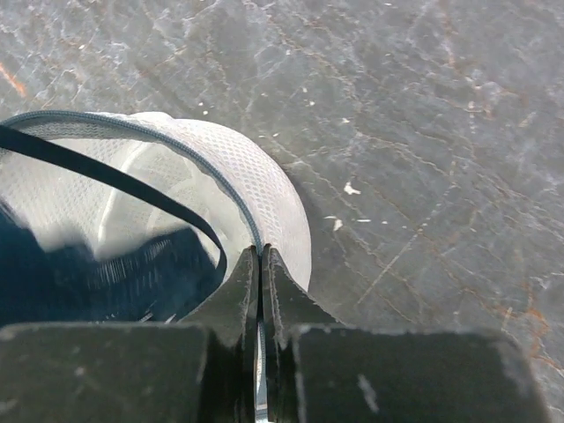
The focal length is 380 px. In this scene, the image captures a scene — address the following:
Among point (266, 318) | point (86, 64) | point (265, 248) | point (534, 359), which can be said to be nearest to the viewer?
point (266, 318)

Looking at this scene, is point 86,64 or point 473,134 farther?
point 86,64

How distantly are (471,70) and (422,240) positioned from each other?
11.2 centimetres

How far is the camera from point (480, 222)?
243 millimetres

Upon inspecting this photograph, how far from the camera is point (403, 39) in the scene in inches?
10.00

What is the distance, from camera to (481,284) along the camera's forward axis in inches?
9.51

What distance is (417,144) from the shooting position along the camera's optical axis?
251mm

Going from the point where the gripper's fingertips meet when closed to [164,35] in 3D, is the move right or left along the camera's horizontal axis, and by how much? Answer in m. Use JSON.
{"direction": "left", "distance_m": 0.081}

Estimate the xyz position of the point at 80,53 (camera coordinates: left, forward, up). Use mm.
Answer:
(161, 297, 127)

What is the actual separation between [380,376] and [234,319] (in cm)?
5.2

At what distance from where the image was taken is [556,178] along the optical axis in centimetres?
23.6

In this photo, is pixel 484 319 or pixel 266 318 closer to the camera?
pixel 266 318

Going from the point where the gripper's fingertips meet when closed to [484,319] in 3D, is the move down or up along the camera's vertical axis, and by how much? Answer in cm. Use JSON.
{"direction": "down", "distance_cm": 5.0}

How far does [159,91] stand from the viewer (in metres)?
0.28

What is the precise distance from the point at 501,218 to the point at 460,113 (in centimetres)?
7.1

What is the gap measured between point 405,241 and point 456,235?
31mm

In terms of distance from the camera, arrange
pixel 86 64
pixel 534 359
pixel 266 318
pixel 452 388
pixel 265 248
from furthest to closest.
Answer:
pixel 86 64
pixel 534 359
pixel 265 248
pixel 266 318
pixel 452 388

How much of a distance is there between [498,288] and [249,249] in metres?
0.18

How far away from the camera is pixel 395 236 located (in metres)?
0.25

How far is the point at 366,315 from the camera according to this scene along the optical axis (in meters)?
0.25

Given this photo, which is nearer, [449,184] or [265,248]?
[265,248]

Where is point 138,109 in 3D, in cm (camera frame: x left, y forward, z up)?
(11.0, 28.6, 7.8)

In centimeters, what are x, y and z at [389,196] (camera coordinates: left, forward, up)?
(-7.0, 25.3, 1.0)

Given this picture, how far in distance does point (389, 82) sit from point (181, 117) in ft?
0.49

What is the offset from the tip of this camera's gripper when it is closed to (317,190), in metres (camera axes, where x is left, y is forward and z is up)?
(-0.032, 0.112, 0.031)

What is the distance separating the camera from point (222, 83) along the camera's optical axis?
10.83 inches

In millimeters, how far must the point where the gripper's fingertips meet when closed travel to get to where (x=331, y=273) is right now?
119
